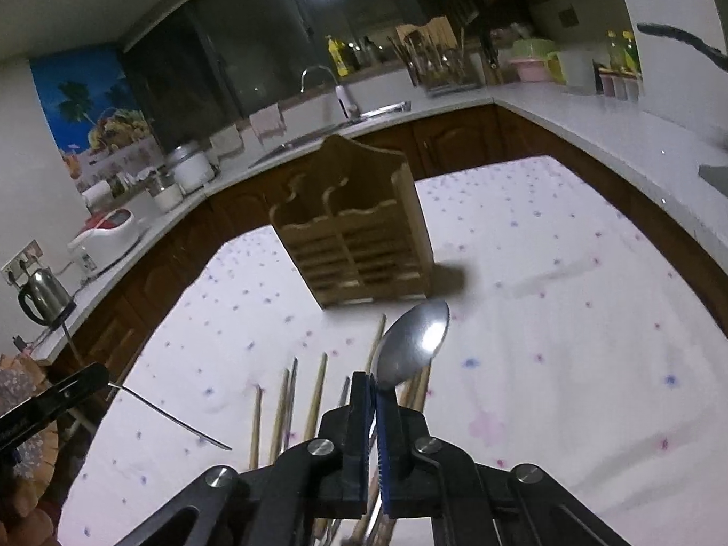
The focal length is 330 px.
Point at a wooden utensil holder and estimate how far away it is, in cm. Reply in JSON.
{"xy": [350, 224], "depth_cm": 31.7}
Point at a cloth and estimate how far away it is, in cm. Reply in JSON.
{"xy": [581, 362], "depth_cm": 22.2}
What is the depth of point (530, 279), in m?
0.315
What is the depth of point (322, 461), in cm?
7.5
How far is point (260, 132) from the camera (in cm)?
175.0
